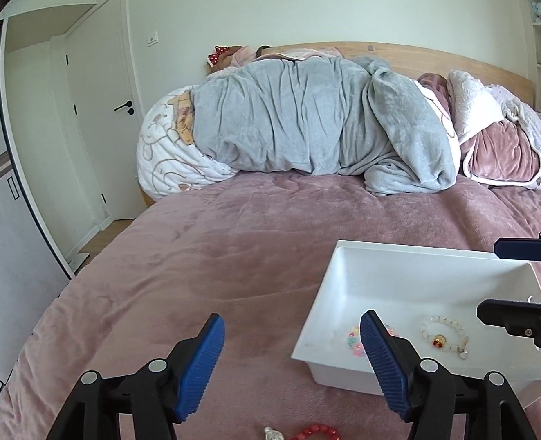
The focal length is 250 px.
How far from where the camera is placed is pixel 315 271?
0.436 meters

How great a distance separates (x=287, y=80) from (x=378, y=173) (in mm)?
418

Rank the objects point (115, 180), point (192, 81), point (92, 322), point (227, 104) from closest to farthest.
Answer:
point (92, 322) < point (227, 104) < point (192, 81) < point (115, 180)

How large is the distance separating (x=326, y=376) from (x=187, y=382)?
220 millimetres

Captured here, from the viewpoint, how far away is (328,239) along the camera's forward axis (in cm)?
50.9

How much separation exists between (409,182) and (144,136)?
877mm

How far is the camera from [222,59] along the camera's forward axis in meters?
1.145

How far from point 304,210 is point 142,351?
0.481m

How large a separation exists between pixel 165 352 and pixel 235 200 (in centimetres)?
48.3

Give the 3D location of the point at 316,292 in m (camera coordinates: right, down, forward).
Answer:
(0.074, 0.116, 0.390)

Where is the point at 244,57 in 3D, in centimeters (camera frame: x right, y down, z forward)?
(-14.4, -82.8, 107.8)

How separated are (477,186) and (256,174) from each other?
730 millimetres

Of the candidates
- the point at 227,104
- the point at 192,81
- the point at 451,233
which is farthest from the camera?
the point at 192,81

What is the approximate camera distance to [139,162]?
81.0cm

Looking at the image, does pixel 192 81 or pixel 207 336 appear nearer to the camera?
pixel 207 336

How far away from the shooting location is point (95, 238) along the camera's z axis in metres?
1.982

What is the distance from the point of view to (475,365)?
200mm

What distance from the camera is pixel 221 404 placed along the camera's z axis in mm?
241

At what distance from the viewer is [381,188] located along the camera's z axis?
0.641 meters

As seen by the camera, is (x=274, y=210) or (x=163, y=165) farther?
(x=163, y=165)

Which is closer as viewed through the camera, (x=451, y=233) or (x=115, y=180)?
(x=451, y=233)

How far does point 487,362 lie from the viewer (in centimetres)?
19.5

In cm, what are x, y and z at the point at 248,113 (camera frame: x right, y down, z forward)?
(-7.4, -33.4, 74.0)
